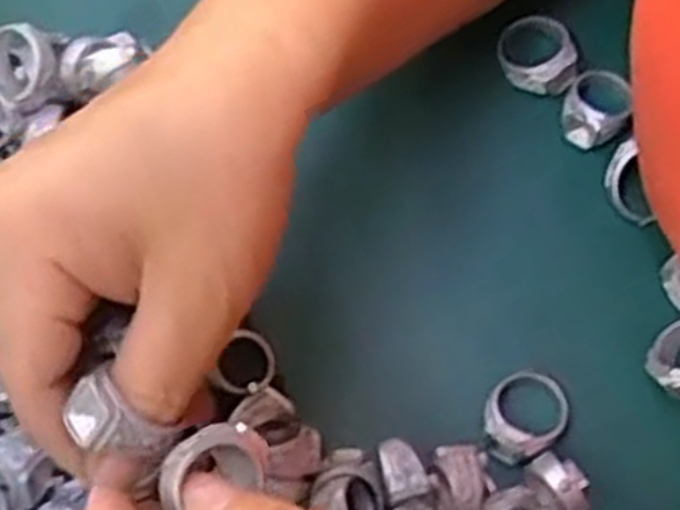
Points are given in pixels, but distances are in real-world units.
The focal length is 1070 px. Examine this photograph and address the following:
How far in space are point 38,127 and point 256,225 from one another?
155mm

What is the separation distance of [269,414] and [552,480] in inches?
3.66

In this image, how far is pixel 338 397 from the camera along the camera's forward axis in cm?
36.3

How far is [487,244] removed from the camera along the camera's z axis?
0.38 meters

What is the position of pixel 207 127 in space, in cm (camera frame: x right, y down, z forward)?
(-3.1, -3.0, 25.5)

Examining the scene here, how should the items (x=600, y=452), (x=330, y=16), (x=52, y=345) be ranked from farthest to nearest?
(x=600, y=452)
(x=330, y=16)
(x=52, y=345)

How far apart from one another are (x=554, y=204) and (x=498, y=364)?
0.206 feet

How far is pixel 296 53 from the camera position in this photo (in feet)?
0.88

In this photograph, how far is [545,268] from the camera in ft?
1.25

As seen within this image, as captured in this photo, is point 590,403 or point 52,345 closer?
point 52,345

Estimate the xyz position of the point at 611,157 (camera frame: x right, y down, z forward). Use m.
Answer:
(0.097, -0.035, 0.386)

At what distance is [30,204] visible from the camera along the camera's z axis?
242mm

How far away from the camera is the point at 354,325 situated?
0.37 meters

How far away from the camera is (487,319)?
0.38 meters

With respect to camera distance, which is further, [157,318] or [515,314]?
[515,314]

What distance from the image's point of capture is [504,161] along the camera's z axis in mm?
391

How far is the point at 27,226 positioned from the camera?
241 millimetres

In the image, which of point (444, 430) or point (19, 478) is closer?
point (19, 478)

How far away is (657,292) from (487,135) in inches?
3.28

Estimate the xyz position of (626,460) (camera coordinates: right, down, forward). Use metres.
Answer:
(0.096, 0.069, 0.355)

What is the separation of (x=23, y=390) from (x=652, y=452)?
0.21 meters

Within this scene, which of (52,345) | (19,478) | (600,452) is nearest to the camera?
(52,345)

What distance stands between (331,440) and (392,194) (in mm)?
92
